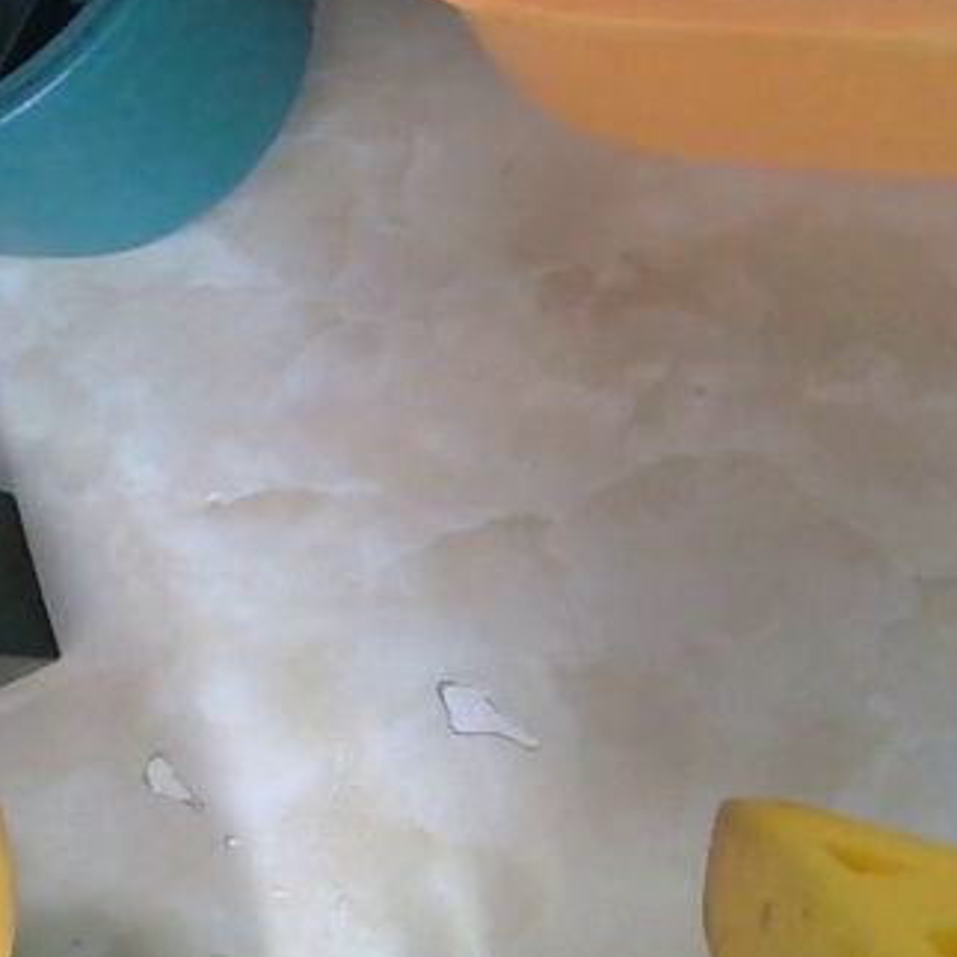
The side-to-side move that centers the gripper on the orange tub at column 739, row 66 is 4.2 cm to the right.
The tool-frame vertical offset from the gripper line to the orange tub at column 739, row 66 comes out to 5.2 cm up.
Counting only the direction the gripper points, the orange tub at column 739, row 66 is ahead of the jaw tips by 6.3 cm.
